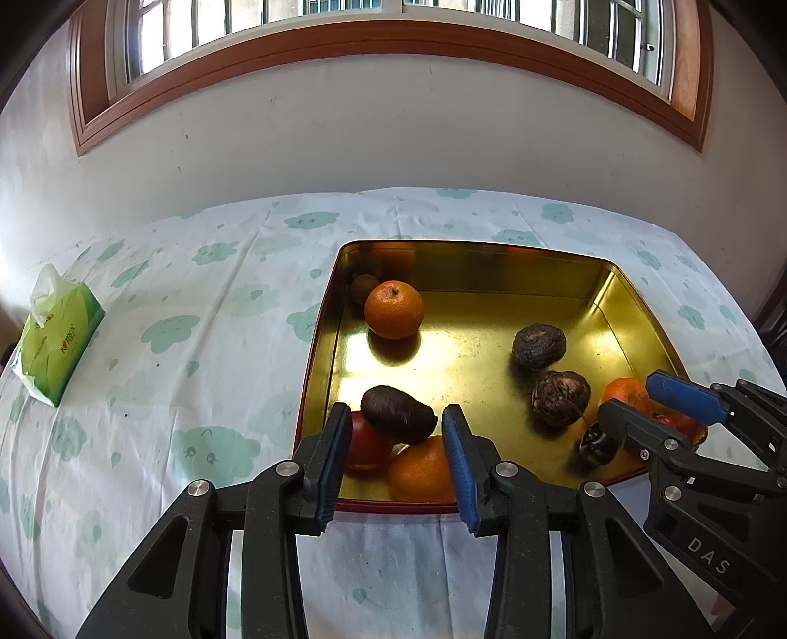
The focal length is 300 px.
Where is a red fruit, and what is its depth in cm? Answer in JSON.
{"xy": [366, 444], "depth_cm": 13.5}
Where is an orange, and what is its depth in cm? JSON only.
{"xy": [421, 469], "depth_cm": 12.4}
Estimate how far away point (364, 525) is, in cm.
13.1
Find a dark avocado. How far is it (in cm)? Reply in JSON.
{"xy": [399, 414], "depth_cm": 12.1}
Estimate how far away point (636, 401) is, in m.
0.140
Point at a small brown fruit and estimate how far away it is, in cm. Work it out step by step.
Position in the image: (362, 287)
Endpoints: (352, 301), (370, 274)
Size in the image = √((370 − 352)² + (301 − 274)²) = 32 px
Real size ≈ 2.4 cm
Distance from the camera = focal length × real size ÷ size in the image = 300 × 2.4 ÷ 32 = 22.5 cm
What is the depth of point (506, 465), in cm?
7.6
